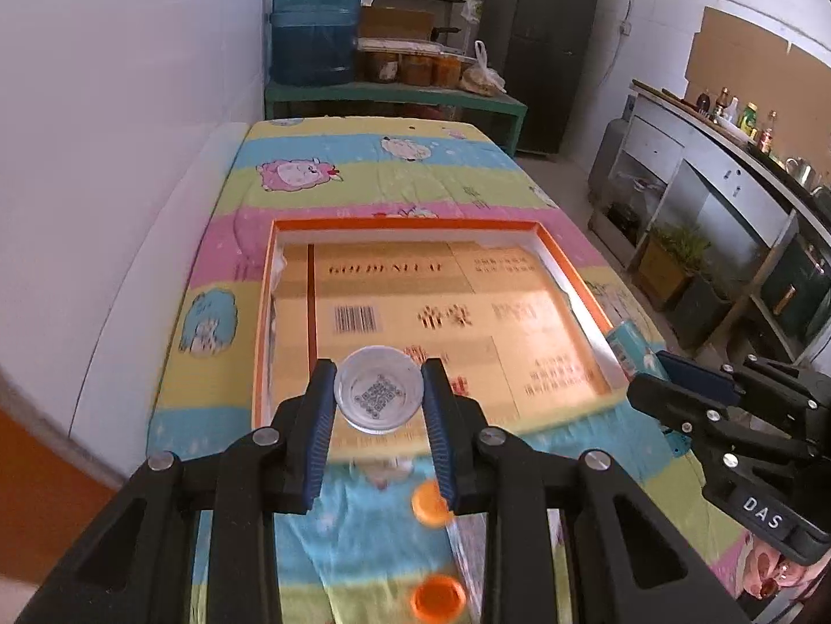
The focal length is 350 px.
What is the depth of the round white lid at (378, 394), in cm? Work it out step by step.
Physical size ≈ 3.0 cm
Edge pixels: (378, 345), (378, 435)
Size in pixels = 435 - 345 = 90 px
Distance = focal length * physical size / size in pixels = 350 * 3.0 / 90 = 11.7 cm
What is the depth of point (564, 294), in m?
0.337
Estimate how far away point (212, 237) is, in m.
0.361
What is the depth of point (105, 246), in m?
0.174
